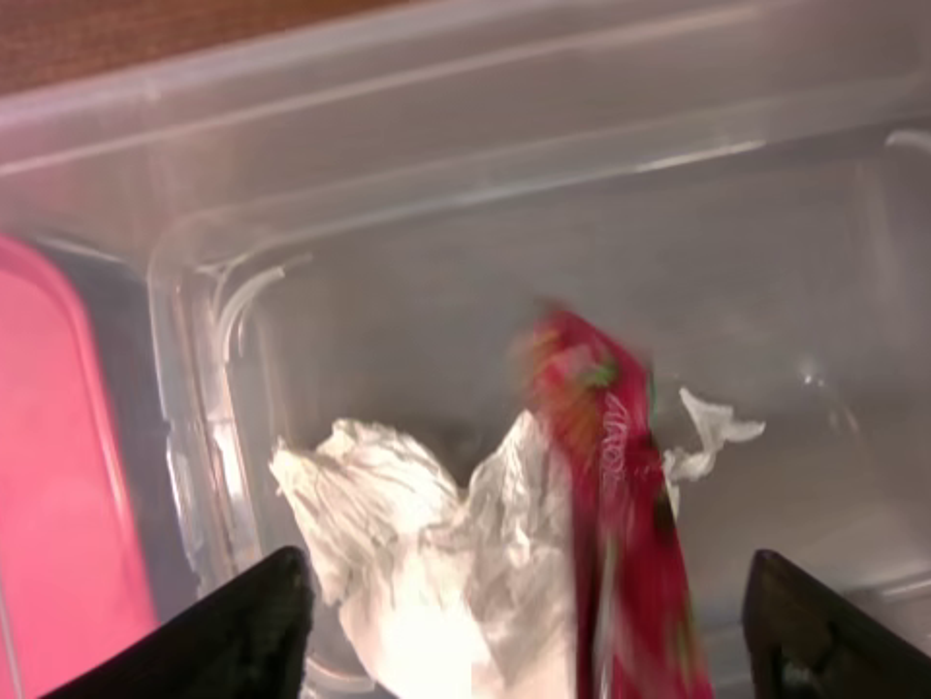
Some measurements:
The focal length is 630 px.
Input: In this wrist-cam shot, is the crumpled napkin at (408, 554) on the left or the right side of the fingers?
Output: left
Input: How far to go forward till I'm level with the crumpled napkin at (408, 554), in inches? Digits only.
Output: 2.9
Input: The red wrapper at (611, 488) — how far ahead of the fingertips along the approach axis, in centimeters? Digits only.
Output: 7.8
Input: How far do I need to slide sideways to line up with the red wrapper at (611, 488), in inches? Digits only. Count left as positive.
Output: -0.9
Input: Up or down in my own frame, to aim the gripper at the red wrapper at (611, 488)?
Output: down
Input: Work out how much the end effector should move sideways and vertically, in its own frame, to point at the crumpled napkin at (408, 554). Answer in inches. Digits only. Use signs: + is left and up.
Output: 1.4, -2.5
